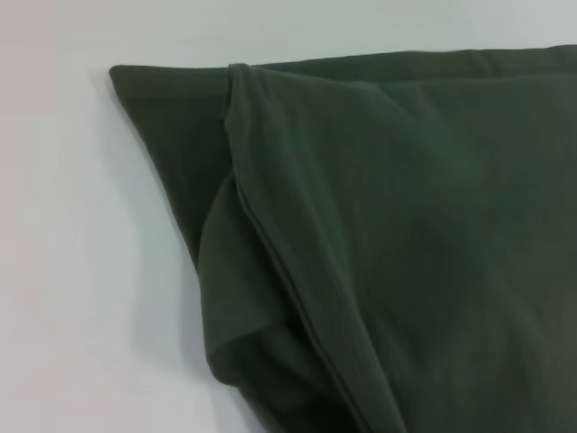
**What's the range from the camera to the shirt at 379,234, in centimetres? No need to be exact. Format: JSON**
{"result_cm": 27}

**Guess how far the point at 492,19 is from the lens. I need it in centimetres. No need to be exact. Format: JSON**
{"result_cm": 42}

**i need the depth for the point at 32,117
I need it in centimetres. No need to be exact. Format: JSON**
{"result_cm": 25}

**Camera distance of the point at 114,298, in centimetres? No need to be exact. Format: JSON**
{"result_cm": 21}

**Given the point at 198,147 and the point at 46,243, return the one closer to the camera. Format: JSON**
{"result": "point at 46,243"}

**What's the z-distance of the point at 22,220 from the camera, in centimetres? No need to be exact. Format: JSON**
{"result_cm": 22}

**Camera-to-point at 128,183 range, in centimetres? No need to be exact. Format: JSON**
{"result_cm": 24}

